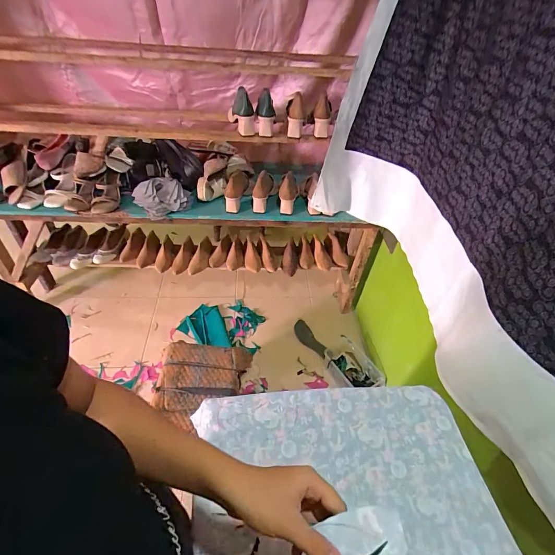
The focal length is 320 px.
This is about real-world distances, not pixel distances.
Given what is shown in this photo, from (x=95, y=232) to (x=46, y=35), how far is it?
0.80 meters

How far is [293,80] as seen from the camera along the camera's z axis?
1256 mm

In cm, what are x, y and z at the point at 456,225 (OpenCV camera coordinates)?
(47.5, -13.9, 86.0)

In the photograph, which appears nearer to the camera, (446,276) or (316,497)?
(316,497)

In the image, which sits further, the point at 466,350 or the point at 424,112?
the point at 424,112

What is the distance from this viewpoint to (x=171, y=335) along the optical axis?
1566 mm

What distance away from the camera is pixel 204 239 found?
1.67 meters

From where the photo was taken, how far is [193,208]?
120.2 centimetres

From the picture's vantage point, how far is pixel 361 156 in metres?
1.14

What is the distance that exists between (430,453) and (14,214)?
150.7cm

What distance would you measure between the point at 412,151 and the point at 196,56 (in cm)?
79.6

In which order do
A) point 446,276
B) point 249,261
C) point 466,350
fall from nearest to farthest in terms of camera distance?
point 466,350 → point 446,276 → point 249,261

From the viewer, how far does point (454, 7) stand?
87.0cm

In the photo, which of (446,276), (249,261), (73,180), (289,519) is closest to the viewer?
(289,519)

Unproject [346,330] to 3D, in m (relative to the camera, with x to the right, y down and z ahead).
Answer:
(0.337, 0.263, 1.595)

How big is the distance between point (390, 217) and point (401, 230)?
2.67 inches

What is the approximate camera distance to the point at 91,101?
1.35 metres

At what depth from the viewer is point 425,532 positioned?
0.50 meters

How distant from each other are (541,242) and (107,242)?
168.9cm

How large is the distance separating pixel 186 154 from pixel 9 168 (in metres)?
0.67

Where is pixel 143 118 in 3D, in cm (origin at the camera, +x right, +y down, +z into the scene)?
(-55.8, -66.4, 135.3)

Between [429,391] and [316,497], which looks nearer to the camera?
[316,497]

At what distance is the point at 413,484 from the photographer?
0.54 metres
